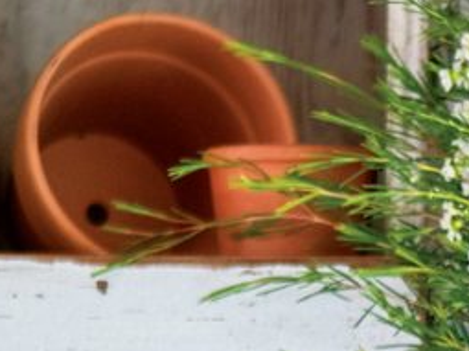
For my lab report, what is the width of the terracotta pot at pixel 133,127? 14.4 centimeters.
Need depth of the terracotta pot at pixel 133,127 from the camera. 165.4 centimeters.
